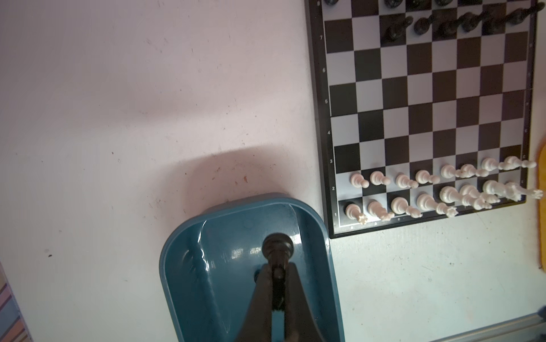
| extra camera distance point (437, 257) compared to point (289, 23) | 61 mm |
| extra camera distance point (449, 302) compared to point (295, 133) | 57 mm |
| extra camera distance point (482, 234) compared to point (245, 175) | 44 mm |
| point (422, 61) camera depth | 224 mm |
